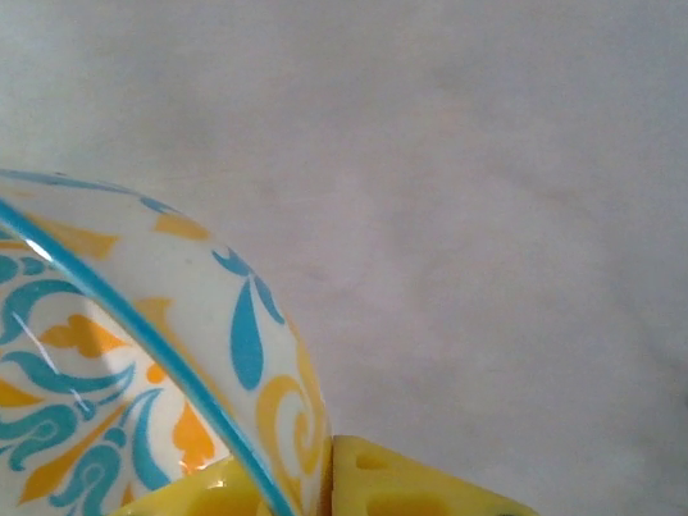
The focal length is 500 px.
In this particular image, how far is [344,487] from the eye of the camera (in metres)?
0.069

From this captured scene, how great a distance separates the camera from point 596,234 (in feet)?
0.818

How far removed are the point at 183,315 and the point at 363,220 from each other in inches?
5.60

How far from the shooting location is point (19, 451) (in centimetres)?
12.3

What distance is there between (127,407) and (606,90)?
225 millimetres

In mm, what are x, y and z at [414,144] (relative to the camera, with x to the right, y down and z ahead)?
(27, -44, 198)

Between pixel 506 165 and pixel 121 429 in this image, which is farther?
pixel 506 165

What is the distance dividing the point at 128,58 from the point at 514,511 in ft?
0.515

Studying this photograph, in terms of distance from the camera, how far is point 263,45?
0.167 meters

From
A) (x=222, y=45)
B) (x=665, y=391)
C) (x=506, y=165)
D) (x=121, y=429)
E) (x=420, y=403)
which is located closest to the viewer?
(x=121, y=429)

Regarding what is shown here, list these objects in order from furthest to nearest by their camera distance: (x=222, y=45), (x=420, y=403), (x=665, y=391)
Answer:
(x=665, y=391) > (x=420, y=403) > (x=222, y=45)

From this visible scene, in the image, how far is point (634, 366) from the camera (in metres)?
0.293

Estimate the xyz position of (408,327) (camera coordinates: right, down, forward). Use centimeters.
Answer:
(2.8, 3.1, 22.5)

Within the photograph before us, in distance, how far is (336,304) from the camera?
208 millimetres

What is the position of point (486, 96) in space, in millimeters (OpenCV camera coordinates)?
(56, -64, 203)

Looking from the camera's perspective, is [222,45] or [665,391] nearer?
[222,45]

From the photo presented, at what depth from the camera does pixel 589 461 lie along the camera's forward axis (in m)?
0.308

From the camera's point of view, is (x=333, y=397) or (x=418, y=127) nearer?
(x=418, y=127)

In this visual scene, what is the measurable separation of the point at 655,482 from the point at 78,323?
0.376 meters

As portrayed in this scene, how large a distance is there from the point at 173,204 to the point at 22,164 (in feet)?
0.156

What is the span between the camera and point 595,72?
0.219 metres

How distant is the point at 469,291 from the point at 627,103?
0.353ft

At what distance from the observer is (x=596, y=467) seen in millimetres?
312
